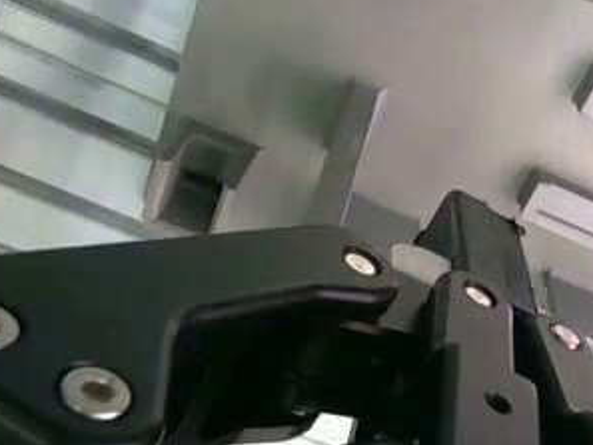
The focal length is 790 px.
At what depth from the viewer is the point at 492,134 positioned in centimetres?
30.5

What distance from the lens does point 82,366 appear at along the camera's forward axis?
7.9 cm

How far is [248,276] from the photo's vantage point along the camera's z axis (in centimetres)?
10.3

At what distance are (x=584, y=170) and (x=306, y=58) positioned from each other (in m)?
0.117

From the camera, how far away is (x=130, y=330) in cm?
8.5

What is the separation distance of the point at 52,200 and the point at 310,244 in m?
0.269

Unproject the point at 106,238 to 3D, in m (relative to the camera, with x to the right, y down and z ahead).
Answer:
(-0.083, 0.008, 0.369)

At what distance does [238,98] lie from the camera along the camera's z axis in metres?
0.320

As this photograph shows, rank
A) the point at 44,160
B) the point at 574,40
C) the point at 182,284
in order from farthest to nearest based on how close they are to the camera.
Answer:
the point at 44,160
the point at 574,40
the point at 182,284

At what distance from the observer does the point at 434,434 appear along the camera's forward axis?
87mm

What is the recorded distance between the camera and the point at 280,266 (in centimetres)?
10.8

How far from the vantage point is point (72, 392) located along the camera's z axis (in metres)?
0.075

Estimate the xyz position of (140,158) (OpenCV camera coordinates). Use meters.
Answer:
(-0.064, -0.026, 0.346)

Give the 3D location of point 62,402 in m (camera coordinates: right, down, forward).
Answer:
(-0.021, 0.016, 0.074)

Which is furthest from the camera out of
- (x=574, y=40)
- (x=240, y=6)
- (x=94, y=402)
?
(x=240, y=6)

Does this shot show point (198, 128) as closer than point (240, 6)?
No

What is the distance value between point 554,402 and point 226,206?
202 mm

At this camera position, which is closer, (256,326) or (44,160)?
(256,326)

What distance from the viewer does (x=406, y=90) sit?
304 mm

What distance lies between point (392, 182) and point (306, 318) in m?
0.217

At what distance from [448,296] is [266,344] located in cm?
2.9

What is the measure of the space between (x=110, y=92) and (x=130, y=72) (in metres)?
0.013
